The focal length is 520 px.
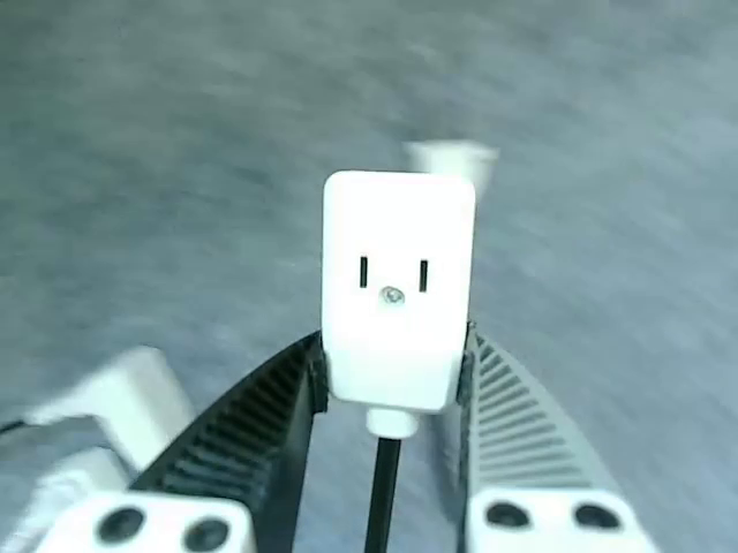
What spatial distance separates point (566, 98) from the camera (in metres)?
0.176

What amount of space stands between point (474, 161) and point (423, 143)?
21 mm

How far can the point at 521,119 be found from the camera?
0.180 m

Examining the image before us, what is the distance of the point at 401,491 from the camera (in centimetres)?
22.9

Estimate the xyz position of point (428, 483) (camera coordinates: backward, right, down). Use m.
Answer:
(-0.226, 0.026, 0.088)

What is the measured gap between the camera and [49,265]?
22.6cm

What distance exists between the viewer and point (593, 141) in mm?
178

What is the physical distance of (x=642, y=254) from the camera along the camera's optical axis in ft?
0.608

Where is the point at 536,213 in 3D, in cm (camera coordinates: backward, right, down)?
(-18.7, 6.0, -2.4)

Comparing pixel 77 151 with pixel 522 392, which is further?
pixel 77 151

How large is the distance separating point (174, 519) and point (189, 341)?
0.161m

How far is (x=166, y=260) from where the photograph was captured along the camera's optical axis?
21.6 cm

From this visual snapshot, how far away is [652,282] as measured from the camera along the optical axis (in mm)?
188

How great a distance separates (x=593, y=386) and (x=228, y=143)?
16.8 centimetres

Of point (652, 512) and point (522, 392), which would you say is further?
point (652, 512)

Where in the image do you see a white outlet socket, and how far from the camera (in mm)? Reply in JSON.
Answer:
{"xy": [399, 265], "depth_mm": 112}

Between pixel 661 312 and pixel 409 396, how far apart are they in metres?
0.121

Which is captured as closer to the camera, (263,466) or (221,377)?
(263,466)
